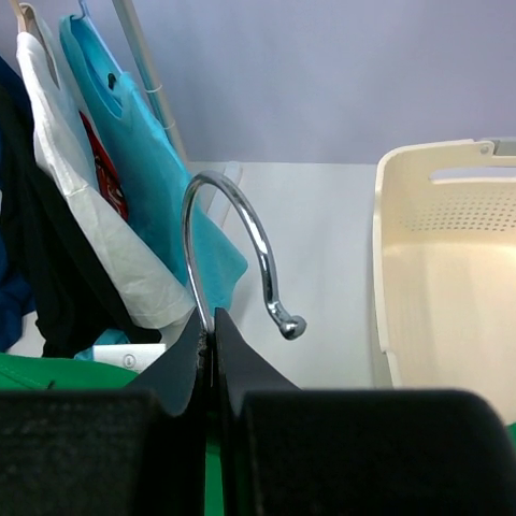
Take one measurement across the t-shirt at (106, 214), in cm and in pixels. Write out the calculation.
Real size ≈ 34.1 cm
Edges: (17, 46), (165, 326)
Size in the image = sqrt((165 - 17)^2 + (326 - 46)^2) = 317 px
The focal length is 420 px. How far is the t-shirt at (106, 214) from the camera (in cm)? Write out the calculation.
Distance from the camera = focal length * real size / size in the image = 420 * 34.1 / 317 = 45.2 cm
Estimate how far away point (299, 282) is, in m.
0.677
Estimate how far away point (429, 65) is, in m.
0.623
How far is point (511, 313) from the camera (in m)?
0.574
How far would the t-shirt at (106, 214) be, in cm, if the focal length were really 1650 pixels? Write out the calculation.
Distance from the camera = focal length * real size / size in the image = 1650 * 34.1 / 317 = 177.5 cm
